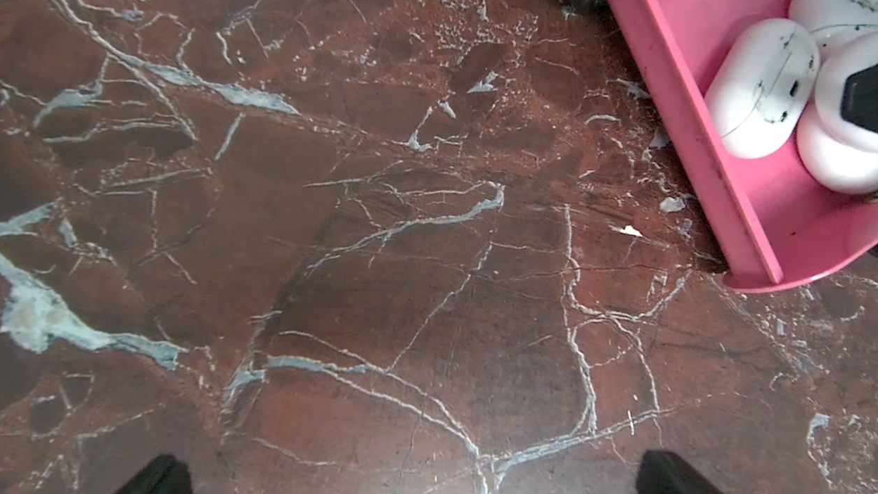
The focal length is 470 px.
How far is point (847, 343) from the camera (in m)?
0.231
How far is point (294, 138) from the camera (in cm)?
20.5
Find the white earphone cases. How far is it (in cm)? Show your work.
Location: (762, 96)
Endpoints: (722, 65), (803, 110)
Apparent size = sqrt((803 - 722)^2 + (110 - 65)^2) = 93 px
Actual size ≈ 3.9 cm
Depth = focal length * actual size / apparent size = 470 * 3.9 / 93 = 19.7 cm
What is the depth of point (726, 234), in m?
0.206
